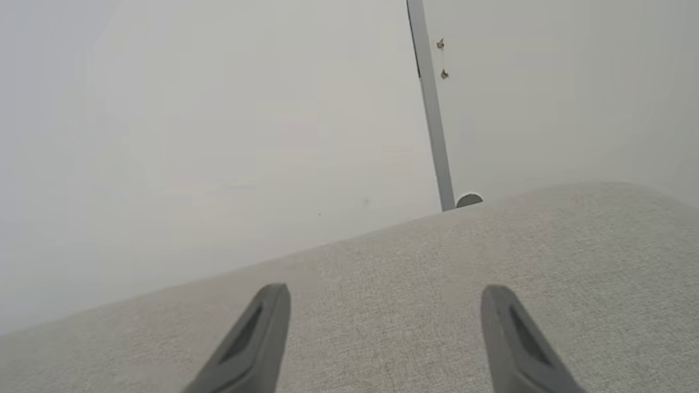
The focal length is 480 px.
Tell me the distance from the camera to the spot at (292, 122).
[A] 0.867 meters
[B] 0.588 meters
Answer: B
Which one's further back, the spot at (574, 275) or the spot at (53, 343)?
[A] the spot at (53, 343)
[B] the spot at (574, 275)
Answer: A
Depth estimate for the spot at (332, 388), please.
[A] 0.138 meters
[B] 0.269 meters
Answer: B
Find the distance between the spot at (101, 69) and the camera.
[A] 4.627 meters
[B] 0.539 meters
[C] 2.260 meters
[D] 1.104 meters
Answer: B
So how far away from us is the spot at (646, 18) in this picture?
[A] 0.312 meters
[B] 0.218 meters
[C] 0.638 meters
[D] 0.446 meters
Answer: C
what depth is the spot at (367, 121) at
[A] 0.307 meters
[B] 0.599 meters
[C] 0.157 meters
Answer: B
